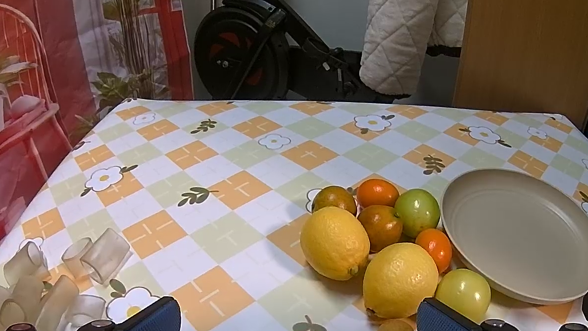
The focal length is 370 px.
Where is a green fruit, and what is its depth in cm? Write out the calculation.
Position in the image: (417, 208)
Endpoints: (407, 191), (426, 229)
Apparent span = sqrt((426 - 407)^2 + (229 - 191)^2) = 42 px
Real span ≈ 4.1 cm
Distance from the camera = focal length * real span / apparent span = 370 * 4.1 / 42 = 36.1 cm
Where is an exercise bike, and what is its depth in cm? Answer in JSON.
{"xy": [244, 56], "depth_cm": 130.2}
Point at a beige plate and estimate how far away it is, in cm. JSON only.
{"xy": [516, 230], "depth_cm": 34.9}
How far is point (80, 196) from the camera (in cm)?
41.4
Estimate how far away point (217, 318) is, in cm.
28.9
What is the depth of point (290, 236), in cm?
36.0
